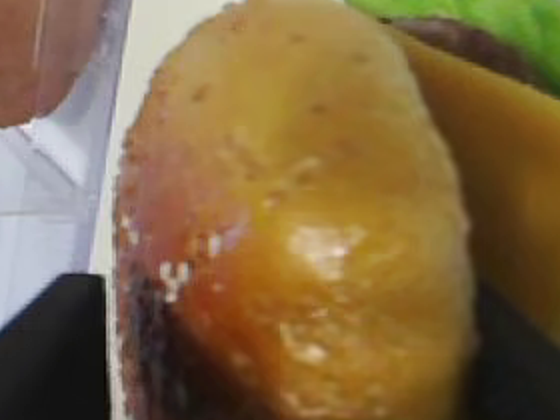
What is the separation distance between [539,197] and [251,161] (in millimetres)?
42

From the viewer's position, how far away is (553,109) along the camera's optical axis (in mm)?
129

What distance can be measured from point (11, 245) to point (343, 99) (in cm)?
37.0

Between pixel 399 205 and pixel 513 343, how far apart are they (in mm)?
18

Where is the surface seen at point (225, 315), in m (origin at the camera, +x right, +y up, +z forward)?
(-0.006, -0.011, 0.109)

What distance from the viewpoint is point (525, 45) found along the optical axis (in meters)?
0.16

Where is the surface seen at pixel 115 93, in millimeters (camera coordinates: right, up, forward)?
(-51, 36, 298)

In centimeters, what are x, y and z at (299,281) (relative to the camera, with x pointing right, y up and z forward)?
(0.2, -0.7, 10.1)

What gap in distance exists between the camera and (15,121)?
35.2 centimetres

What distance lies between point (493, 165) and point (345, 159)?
35 millimetres

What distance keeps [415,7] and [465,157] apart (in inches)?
2.25

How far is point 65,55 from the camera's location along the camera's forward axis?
345 mm

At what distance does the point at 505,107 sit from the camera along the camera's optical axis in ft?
0.43

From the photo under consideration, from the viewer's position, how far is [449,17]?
0.17 meters

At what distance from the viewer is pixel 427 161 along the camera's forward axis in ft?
0.35

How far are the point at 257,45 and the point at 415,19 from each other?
49 mm

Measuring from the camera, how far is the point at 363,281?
0.327 ft

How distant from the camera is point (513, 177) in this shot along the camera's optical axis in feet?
0.42
